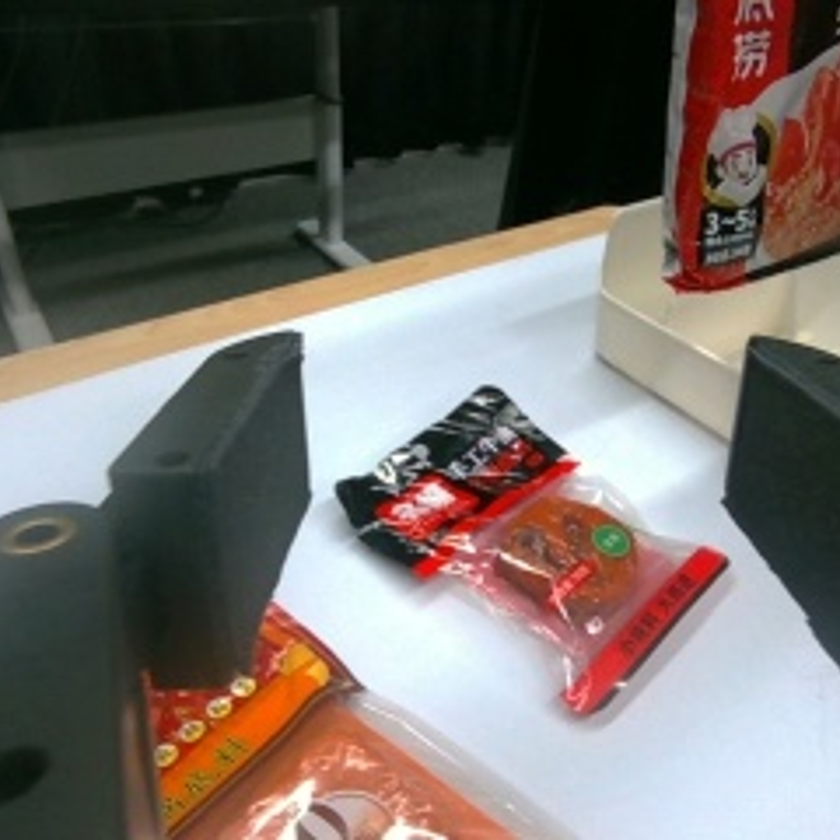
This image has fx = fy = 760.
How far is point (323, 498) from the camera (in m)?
0.369
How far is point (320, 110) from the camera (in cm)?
181.3
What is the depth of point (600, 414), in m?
0.446
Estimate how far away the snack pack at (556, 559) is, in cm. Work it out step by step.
Real size: about 15.3 cm
Endpoints: (412, 442), (659, 643)
Apparent size = sqrt((659 - 412)^2 + (643 - 442)^2) = 318 px
Depth = focal length * real size / apparent size = 760 * 15.3 / 318 = 36.6 cm
